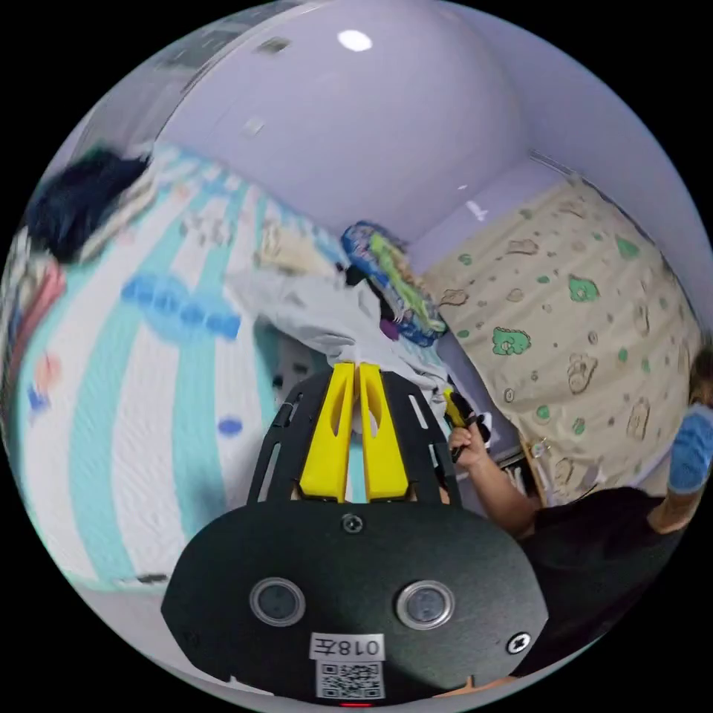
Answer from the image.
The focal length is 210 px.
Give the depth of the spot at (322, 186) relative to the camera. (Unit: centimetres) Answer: 129.5 cm
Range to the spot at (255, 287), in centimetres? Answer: 56.6 cm
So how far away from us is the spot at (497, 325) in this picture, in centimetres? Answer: 140.7 cm
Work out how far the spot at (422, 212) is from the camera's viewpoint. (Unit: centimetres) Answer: 179.1 cm
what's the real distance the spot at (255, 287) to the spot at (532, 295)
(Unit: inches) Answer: 71.3 in
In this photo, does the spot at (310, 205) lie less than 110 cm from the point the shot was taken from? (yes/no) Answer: no
